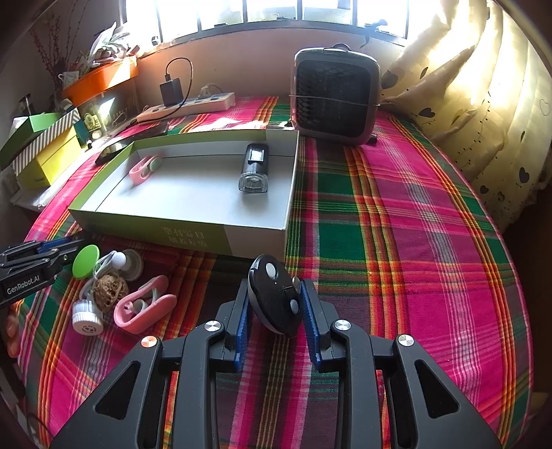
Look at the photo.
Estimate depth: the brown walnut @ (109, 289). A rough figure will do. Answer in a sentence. The brown walnut @ (109, 289) is at a depth of 11 centimeters.
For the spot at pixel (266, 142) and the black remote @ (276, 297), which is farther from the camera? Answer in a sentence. Between the spot at pixel (266, 142) and the black remote @ (276, 297), the greater distance from the camera belongs to the spot at pixel (266, 142).
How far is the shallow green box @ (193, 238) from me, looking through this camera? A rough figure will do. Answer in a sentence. Measured from the camera, the shallow green box @ (193, 238) is 14 centimeters away.
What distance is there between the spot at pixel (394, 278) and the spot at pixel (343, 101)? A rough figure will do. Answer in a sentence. The real-world distance between the spot at pixel (394, 278) and the spot at pixel (343, 101) is approximately 21 centimeters.
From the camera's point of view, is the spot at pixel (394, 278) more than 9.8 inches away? nope
